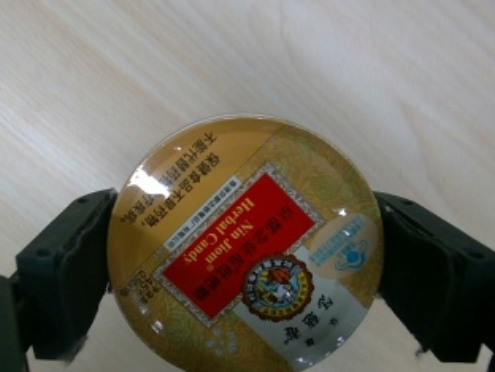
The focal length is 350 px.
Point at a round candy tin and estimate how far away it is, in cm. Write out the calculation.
Location: (246, 245)
Edges: (108, 248), (381, 248)
Size in pixels = 381 − 108 = 273 px
Actual size ≈ 6.2 cm
Depth = focal length × actual size / size in pixels = 350 × 6.2 / 273 = 7.9 cm
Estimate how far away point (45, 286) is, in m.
0.06
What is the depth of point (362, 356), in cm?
16.5
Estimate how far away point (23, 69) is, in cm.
15.2
